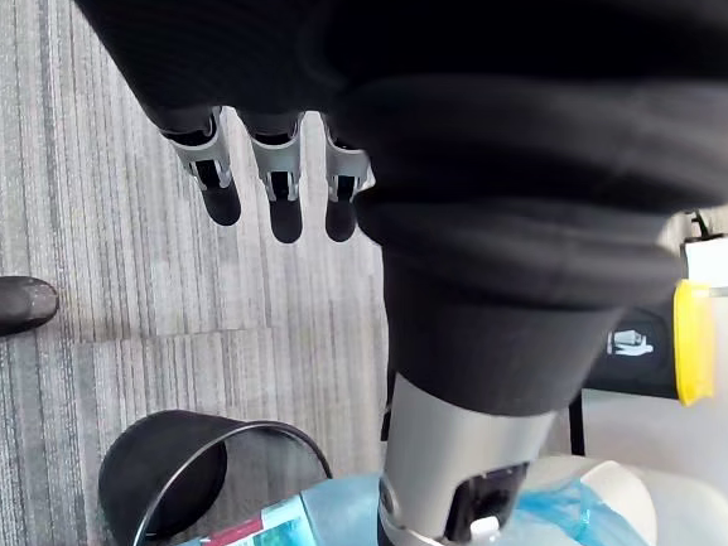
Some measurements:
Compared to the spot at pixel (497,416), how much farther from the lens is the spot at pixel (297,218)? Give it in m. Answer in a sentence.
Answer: That's about 0.117 m.
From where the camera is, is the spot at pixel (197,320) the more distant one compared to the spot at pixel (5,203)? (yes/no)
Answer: yes
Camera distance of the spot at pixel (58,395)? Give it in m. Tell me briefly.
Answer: About 0.437 m.
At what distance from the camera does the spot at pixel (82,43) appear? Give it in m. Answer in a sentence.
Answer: It's roughly 0.494 m from the lens.
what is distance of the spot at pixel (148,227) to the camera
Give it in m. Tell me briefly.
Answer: About 0.515 m from the camera.
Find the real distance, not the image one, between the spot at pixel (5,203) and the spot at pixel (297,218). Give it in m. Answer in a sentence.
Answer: My estimate is 0.449 m.
